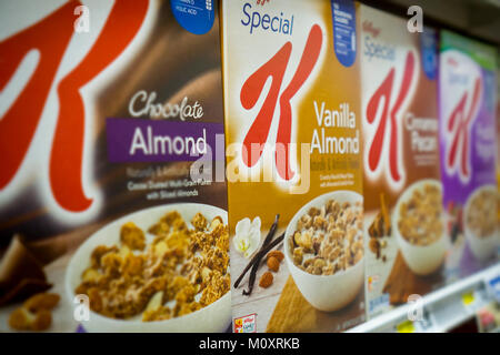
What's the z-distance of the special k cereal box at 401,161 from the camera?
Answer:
23.5 in
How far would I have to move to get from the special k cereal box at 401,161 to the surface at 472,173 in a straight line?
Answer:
6.2 in
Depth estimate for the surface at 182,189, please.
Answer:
16.7 in
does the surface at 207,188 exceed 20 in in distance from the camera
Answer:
no
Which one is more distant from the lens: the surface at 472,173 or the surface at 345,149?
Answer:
the surface at 472,173
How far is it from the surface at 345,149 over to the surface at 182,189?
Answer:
6.8 in
